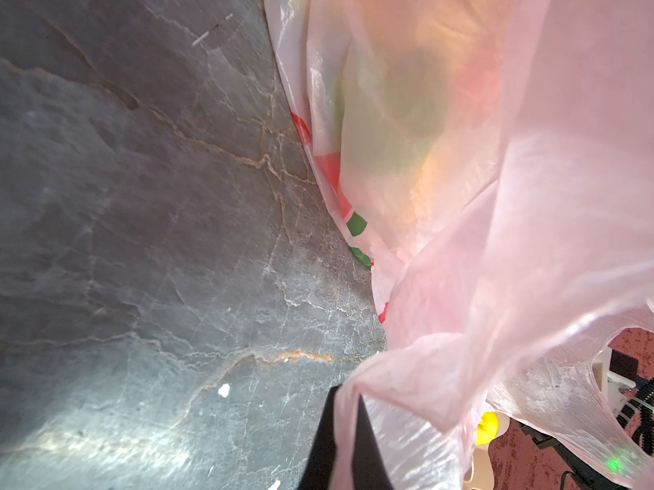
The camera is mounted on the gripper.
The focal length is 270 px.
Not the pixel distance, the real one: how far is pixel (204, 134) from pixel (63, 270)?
Around 6.7 cm.

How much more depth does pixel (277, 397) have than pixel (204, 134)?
Around 4.5 cm.

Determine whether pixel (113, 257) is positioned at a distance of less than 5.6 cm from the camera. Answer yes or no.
No.

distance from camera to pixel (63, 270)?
Around 9.6 cm.

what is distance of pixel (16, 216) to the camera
Around 8.7 cm.

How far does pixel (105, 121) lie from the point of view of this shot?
Around 9.9 cm.

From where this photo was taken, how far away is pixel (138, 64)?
Around 10.3 cm.

